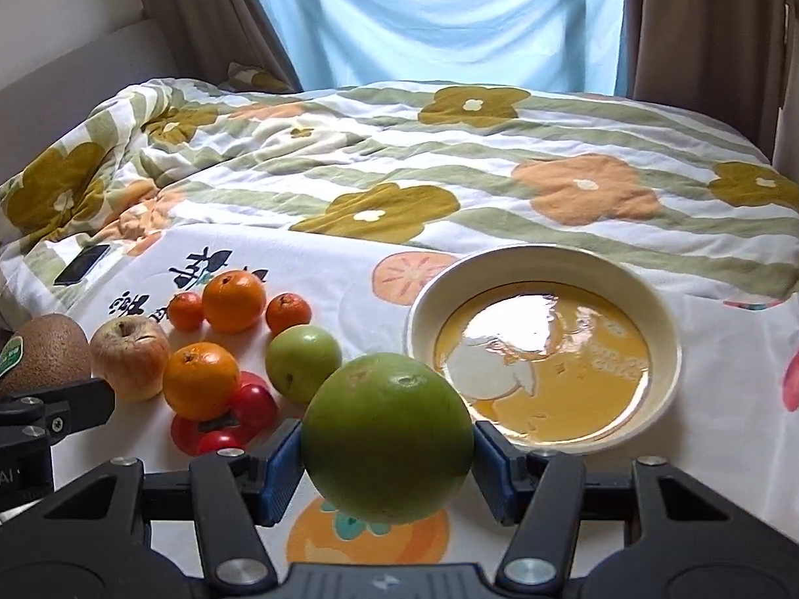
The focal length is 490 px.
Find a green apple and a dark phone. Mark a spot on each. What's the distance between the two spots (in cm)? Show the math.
Green apple: at (302, 358), depth ≈ 32.9 cm
Dark phone: at (79, 266), depth ≈ 91.4 cm
Gap across the image ≈ 61.6 cm
Depth gap = 91.4 − 32.9 = 58.5 cm
Straight-line distance = √(gap across the image² + depth gap²) = √(61.6² + 58.5²) = 85.0 cm
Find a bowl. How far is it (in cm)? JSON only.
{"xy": [488, 270], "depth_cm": 39.9}
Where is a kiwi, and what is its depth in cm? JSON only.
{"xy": [46, 353], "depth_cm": 15.2}
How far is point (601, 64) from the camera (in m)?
1.347
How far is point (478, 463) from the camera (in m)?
0.121
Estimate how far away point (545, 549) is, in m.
0.062
